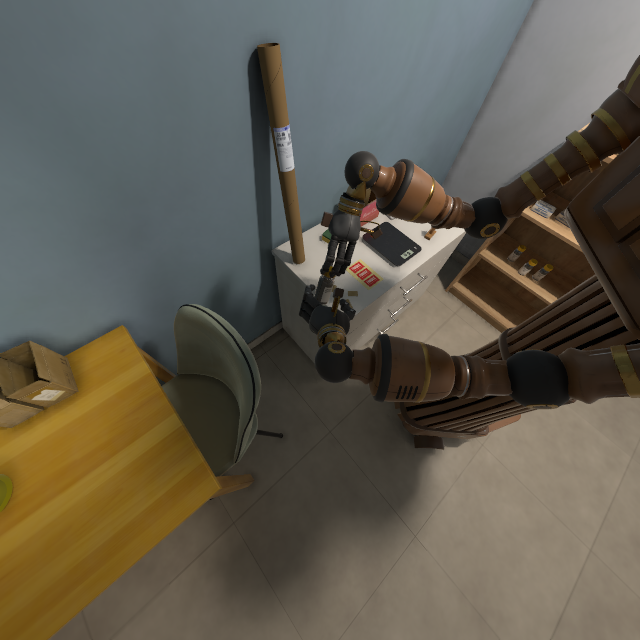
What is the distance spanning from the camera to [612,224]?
46.1 centimetres

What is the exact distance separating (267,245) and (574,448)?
6.486 ft

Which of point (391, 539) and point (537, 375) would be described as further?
point (391, 539)

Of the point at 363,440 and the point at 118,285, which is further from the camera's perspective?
the point at 363,440

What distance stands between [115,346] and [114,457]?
0.33m

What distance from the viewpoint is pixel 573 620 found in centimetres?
114.6

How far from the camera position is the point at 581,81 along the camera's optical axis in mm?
1176

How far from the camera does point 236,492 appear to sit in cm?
129.1

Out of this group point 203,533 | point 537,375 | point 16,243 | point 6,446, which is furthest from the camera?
point 203,533

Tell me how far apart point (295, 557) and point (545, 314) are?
1.38m

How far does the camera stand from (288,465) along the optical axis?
53.58 inches

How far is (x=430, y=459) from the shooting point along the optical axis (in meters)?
1.42

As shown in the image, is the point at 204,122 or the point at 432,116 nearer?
the point at 204,122

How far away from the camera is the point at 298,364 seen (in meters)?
1.63

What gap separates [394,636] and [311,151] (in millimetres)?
1907

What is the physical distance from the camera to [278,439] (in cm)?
141.7

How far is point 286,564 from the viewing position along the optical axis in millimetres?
1174

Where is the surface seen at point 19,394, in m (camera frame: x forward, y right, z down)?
(0.642, -0.723, 0.179)

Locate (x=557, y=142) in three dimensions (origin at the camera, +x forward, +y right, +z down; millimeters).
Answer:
(1338, 1192, -891)

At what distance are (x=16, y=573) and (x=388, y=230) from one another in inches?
58.39

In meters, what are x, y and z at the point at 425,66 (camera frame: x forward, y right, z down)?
(0.996, 0.394, -0.947)

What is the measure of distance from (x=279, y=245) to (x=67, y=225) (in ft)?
2.25

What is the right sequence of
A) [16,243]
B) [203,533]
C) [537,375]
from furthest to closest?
[203,533], [16,243], [537,375]
